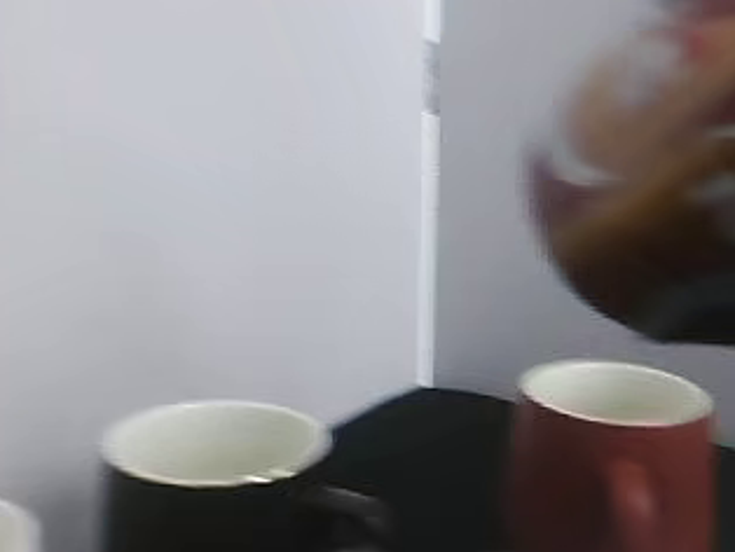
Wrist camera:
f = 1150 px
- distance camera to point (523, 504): 51.6cm
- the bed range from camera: no bed in this image
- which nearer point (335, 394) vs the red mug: the red mug
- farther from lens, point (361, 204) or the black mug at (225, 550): point (361, 204)
